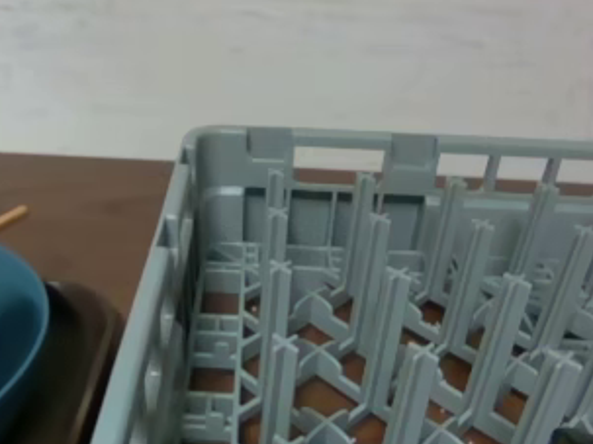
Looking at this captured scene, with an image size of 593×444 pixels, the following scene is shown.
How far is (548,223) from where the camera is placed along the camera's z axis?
16.91 inches

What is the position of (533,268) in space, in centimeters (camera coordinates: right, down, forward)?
(15.1, 3.1, 43.2)

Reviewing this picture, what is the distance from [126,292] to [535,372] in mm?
249

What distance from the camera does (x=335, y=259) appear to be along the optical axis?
1.441 ft

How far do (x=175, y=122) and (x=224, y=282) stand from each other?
0.775 feet

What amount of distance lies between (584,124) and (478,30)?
134 millimetres

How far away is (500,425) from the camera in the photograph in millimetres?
322

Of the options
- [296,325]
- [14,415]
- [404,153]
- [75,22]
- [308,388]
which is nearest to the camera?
[14,415]

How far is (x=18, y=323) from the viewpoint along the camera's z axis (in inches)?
13.01

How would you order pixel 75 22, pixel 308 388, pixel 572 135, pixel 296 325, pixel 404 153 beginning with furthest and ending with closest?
pixel 572 135 > pixel 75 22 > pixel 404 153 > pixel 296 325 > pixel 308 388

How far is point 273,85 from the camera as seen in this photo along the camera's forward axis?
1.906ft

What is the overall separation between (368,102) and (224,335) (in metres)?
0.308

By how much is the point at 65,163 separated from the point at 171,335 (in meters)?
0.372

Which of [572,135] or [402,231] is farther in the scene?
[572,135]

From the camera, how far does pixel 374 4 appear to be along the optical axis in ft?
1.817

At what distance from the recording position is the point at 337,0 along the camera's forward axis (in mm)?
551

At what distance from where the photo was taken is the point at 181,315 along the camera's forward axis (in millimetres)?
302

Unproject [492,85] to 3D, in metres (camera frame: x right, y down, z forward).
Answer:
(0.168, -0.119, 0.589)

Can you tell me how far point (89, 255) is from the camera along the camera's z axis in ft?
1.479

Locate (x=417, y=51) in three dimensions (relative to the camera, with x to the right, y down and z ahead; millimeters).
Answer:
(102, -146, 573)

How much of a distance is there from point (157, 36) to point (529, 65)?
12.72 inches

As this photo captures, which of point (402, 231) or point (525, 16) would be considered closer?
point (402, 231)

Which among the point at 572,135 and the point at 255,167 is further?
the point at 572,135
